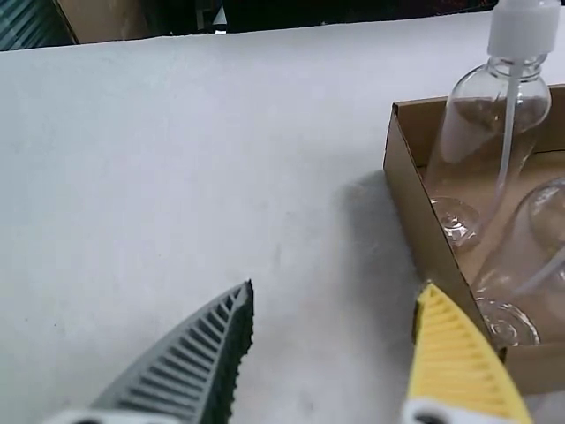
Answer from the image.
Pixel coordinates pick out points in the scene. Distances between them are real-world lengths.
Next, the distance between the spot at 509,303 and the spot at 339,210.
0.116 m.
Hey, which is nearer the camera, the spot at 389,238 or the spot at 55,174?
The spot at 389,238.
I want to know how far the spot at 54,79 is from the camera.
0.427 m.
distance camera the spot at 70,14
1.049 m.
